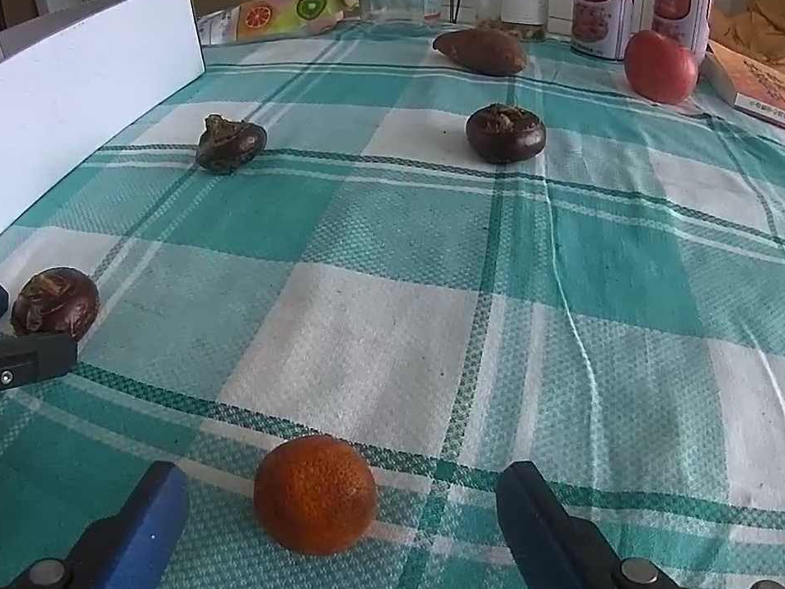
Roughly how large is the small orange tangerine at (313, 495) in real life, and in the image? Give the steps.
Actual size ≈ 3.1 cm
Edge pixels: (253, 495), (378, 495)
Size in the image = 378 - 253 = 125 px
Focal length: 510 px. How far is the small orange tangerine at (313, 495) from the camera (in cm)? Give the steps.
Depth = focal length · actual size / size in the image = 510 · 3.1 / 125 = 12.6 cm
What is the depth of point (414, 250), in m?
0.21
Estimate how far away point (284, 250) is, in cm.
22.2
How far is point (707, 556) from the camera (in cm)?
11.2
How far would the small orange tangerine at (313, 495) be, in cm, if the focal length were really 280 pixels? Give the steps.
Depth = focal length · actual size / size in the image = 280 · 3.1 / 125 = 6.9 cm
